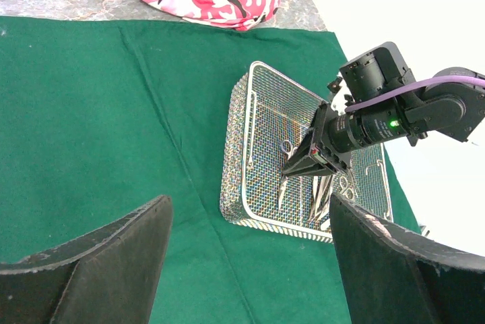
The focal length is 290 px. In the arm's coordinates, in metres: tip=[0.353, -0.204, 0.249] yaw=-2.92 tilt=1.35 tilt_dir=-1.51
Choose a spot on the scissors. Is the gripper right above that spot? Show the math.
Scissors: at (287, 152)
Spot straight below the gripper: (130, 250)
Gap right in the picture ≈ 0.242 m
Gap up in the picture ≈ 0.186 m
Picture right, in the arm's axes = (cos(yaw), sin(yaw)) = (cos(-2.92), sin(-2.92)) = (-0.976, -0.220)
Picture up, in the arm's axes = (-sin(yaw), cos(yaw)) = (0.220, -0.976)
Move = gap right × picture right + gap up × picture up = 0.242 × (-0.976, -0.220) + 0.186 × (0.220, -0.976) = (-0.195, -0.235) m
Goal = tip + move = (0.353, -0.204) + (-0.195, -0.235) = (0.158, -0.439) m
Length of the move = √((-0.195)² + (-0.235)²) = 0.305 m
Lined up (within 0.02 m)? 0.305 ≥ 0.02, so no
